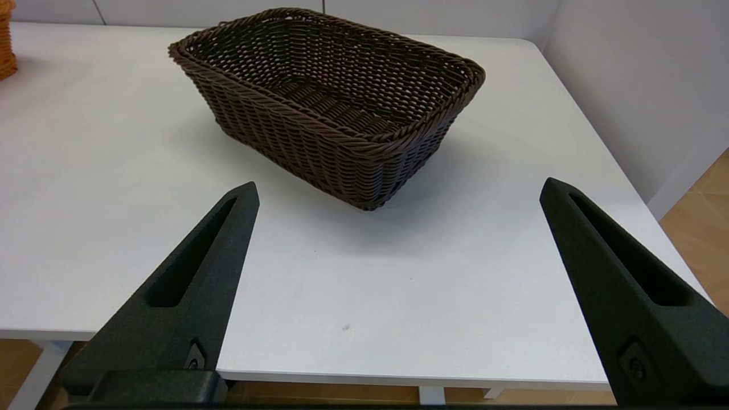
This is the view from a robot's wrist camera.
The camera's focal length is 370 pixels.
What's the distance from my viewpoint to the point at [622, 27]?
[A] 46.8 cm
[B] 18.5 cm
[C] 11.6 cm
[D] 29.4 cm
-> A
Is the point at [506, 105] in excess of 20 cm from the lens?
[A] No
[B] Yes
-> B
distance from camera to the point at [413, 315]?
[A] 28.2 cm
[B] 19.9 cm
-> A
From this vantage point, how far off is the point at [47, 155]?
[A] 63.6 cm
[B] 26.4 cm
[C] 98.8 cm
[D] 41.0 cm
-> D
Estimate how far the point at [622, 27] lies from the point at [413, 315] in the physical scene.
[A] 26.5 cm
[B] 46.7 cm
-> B
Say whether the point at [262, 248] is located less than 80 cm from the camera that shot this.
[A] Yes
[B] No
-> A
